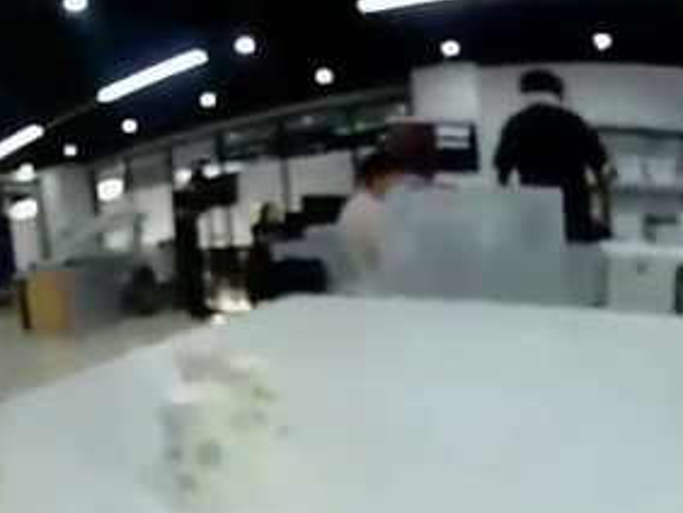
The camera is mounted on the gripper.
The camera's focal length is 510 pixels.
* **viewer distance to the spot at (42, 117):** 16.0ft
* **closer to viewer the spot at (90, 356) vs the spot at (330, 170):** the spot at (90, 356)
* **depth to the spot at (88, 238):** 17.1ft
* **real distance the spot at (42, 117) to the spot at (151, 199):** 5.3ft
* **the spot at (287, 194) camera range:** 19.6ft
* **viewer distance to the spot at (151, 199):** 18.3ft
